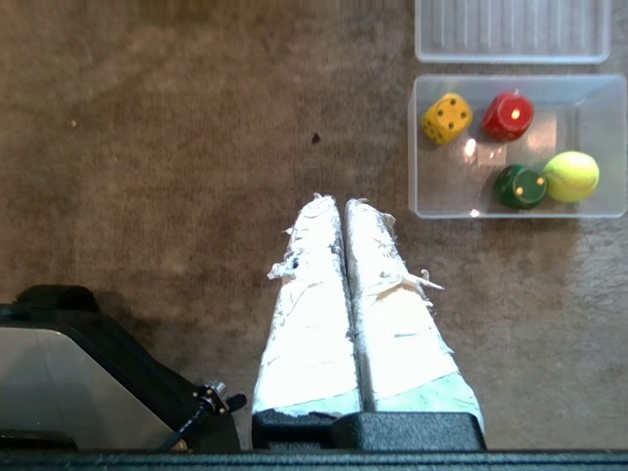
Input: What's the depth of the spot at (583, 272) in this frame?
Output: Approx. 24.4 inches.
Input: The spot at (535, 426) is less than 40 inches from camera, true? (Y/N)
Output: Y.
Input: Work out how far the spot at (447, 42) is from the camera's viewpoint.
Output: Approx. 24.0 inches.
Input: Determine whether the spot at (545, 246) or the spot at (27, 364) is closer to the camera.
Output: The spot at (27, 364).
Input: What's the camera's distance to the spot at (556, 367)?
Output: Approx. 24.4 inches.
Input: How far is the spot at (33, 34) from me, looking through this camera?
Output: Approx. 24.0 inches.
